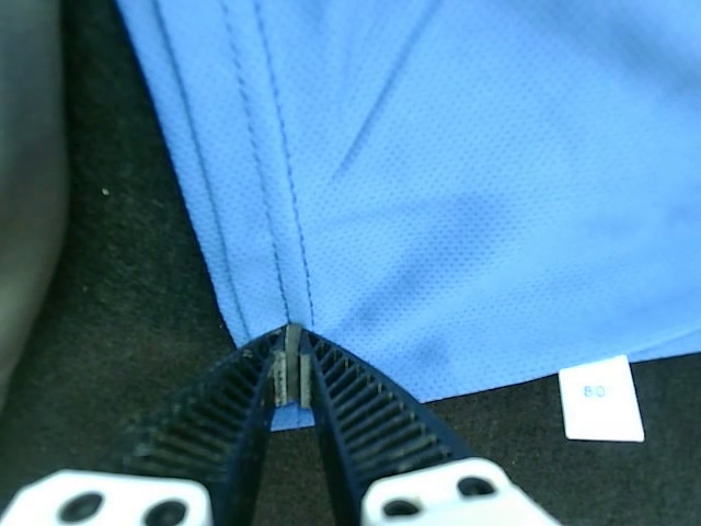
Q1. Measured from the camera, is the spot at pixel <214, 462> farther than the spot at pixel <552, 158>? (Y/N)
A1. N.

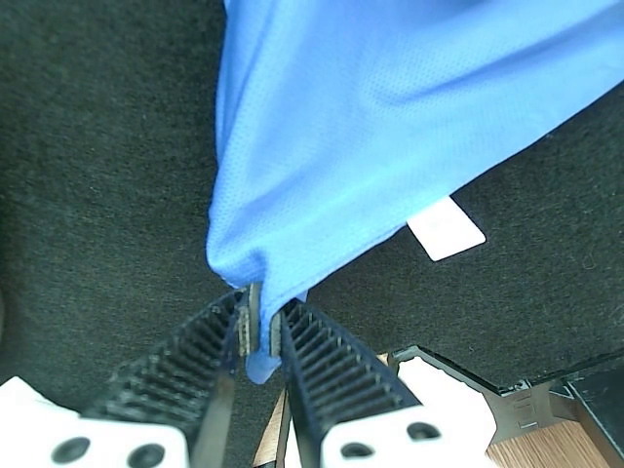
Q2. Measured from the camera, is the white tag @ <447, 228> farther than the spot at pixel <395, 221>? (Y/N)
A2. Y.

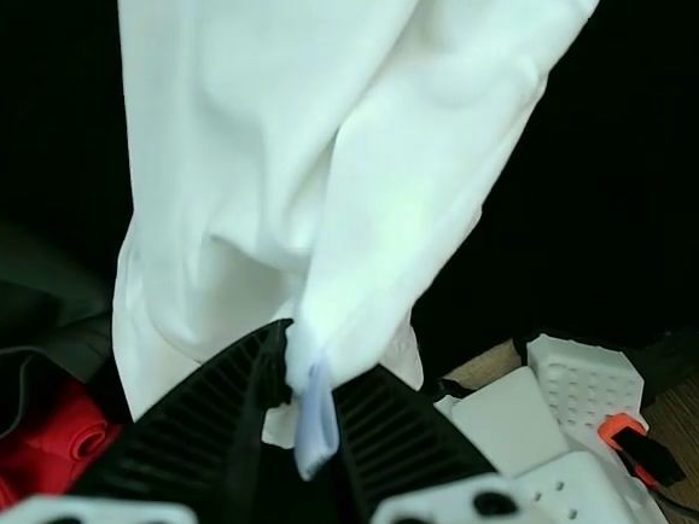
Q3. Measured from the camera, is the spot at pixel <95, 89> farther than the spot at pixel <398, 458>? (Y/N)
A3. Y.

